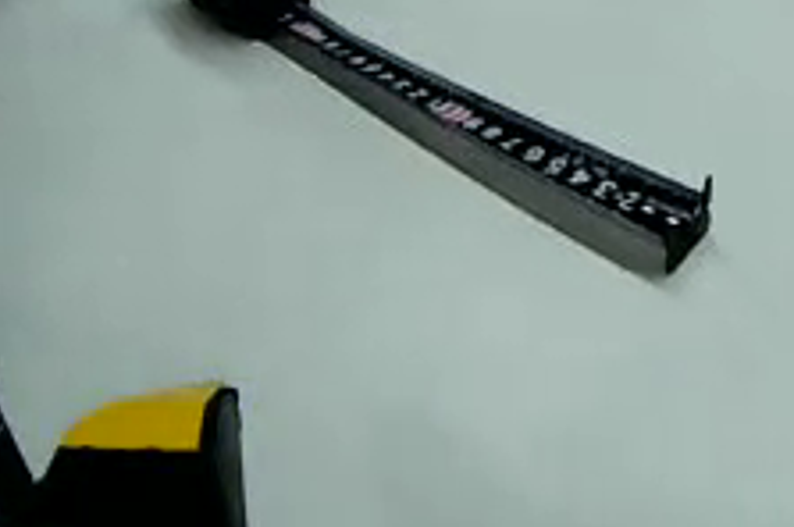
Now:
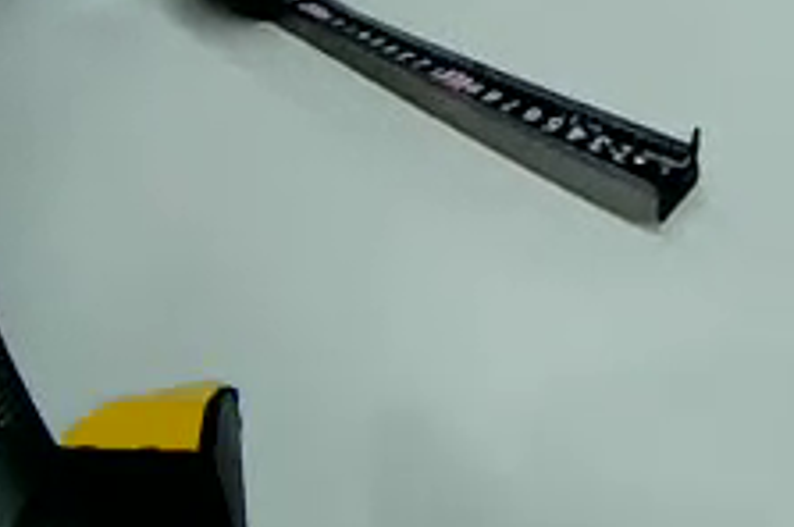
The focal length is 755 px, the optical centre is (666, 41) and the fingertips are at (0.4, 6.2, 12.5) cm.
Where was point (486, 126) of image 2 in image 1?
[485, 165]
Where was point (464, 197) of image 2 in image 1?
[464, 238]
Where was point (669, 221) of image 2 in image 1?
[677, 273]
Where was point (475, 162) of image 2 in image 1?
[475, 202]
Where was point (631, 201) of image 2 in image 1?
[638, 251]
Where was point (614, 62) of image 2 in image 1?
[621, 94]
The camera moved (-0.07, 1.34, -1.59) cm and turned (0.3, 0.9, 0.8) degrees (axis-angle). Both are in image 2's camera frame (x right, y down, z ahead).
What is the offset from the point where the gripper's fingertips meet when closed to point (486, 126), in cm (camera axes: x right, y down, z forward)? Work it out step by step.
In image 1: (485, 165)
Lens distortion: small
With the camera's turn undone = (485, 165) rotated by (-0.3, -0.9, -0.8) degrees = (474, 172)
Parallax in y = 172 - 126 = 46 px
Pixels from centre = 172 - 41 = 131 px
Depth = (focal length * move down - pixels from centre * move ahead) / parallax = (755 * 1.34 - 131 * (-1.59)) / 46 = (1011.7 - (-208.29)) / 46 = 1219.99 / 46 = 26.5 cm
Right of the camera ~ -6.5 cm
Down from the camera ~ 3.1 cm
From the fingertips = (right, down, depth) - fingertips = (-6.5, 3.1, 26.5) - (0.4, 6.2, 12.5) = (-6.9, -3.1, 14.0) cm
Between the fingers? no
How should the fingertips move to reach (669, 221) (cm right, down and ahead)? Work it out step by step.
In image 1: (677, 273)
Lens distortion: small
With the camera's turn undone = (677, 273) rotated by (-0.3, -0.9, -0.8) degrees = (668, 277)
Parallax in y = 277 - 221 = 56 px
Pixels from centre = 277 - 41 = 236 px
Depth = (focal length * move down - pixels from centre * move ahead) / parallax = (755 * 1.34 - 236 * (-1.59)) / 56 = (1011.7 - (-375.24)) / 56 = 1386.94 / 56 = 24.8 cm
Right of the camera = (x - centre x) * depth / focal length = (669 - 666) * 24.8 / 755 = 0.1 cm
Down from the camera = (y - centre y) * depth / focal length = (221 - 41) * 24.8 / 755 = 5.9 cm
From the fingertips = (right, down, depth) - fingertips = (0.1, 5.9, 24.8) - (0.4, 6.2, 12.5) = (-0.3, -0.3, 12.3) cm
Between the fingers? no
